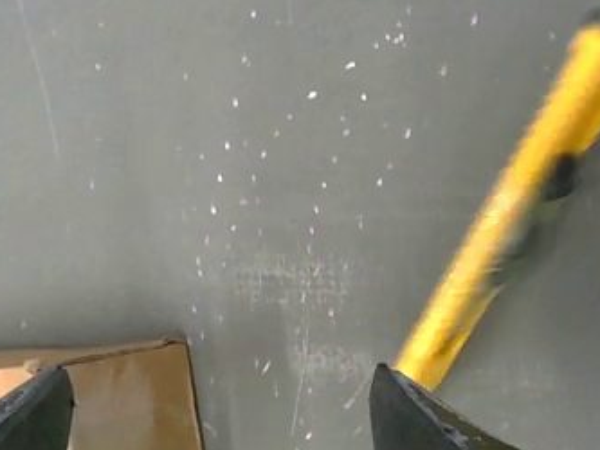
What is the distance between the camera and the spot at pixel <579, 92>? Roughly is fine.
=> 194mm.
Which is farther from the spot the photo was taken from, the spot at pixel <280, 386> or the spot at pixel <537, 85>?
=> The spot at pixel <280, 386>.
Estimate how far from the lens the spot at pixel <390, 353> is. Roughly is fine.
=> 227mm.
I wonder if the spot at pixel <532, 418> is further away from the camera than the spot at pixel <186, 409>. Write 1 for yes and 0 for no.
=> 0
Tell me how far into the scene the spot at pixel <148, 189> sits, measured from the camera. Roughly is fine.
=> 277mm.
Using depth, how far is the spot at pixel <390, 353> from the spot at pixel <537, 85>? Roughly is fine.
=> 90mm.
